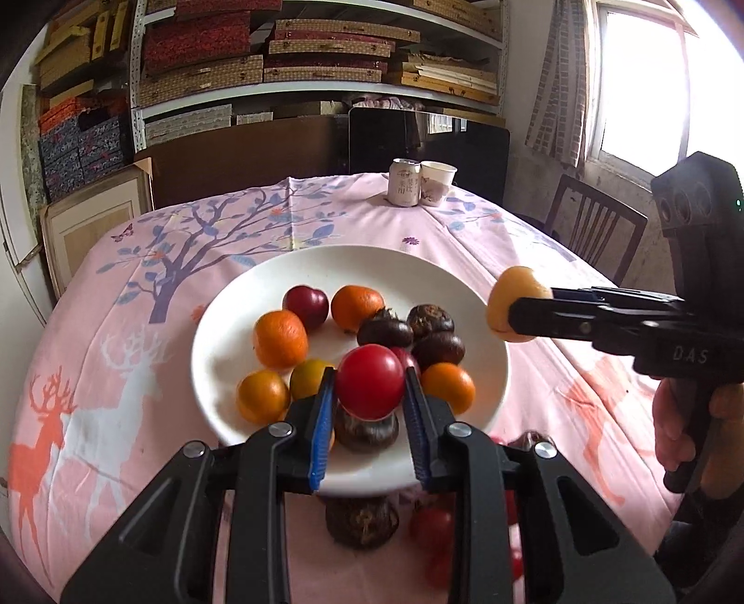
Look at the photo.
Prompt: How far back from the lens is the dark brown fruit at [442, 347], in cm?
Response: I'd estimate 20.1cm.

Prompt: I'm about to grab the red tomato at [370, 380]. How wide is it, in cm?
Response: It's about 2.7cm across.

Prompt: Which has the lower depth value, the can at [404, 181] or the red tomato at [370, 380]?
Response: The red tomato sits closer.

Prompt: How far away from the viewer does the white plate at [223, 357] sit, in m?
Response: 0.209m, roughly.

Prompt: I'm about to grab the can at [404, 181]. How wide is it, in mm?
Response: I'd say 61mm.

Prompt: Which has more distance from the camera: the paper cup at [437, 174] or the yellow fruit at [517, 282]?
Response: the paper cup

